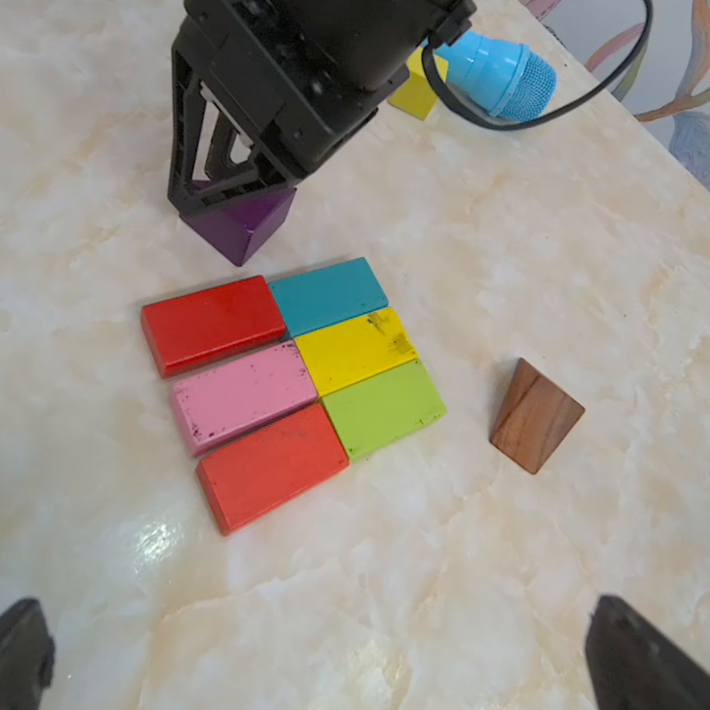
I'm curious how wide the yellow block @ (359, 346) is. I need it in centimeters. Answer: Maybe 2.9 centimeters.
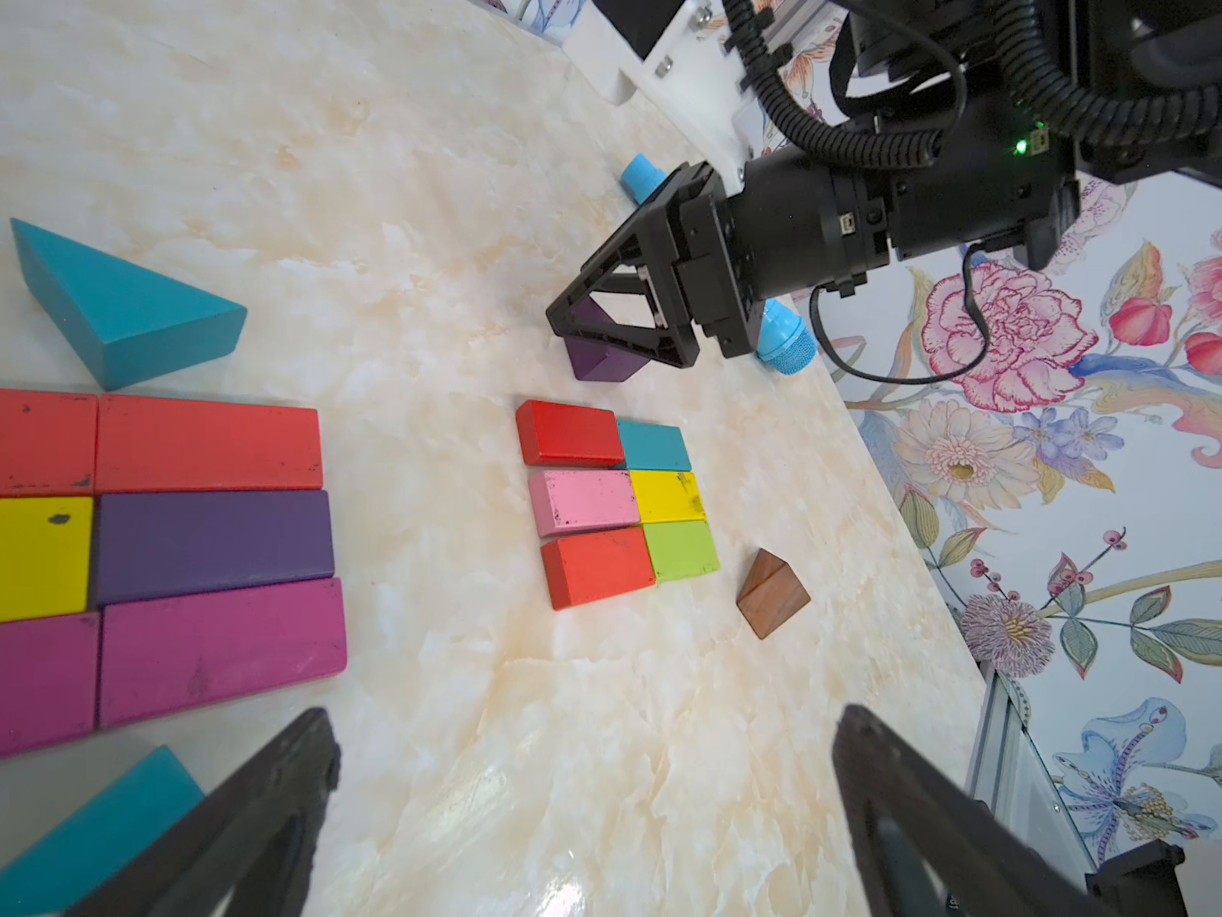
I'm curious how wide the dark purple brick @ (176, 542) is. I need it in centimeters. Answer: Maybe 2.9 centimeters.
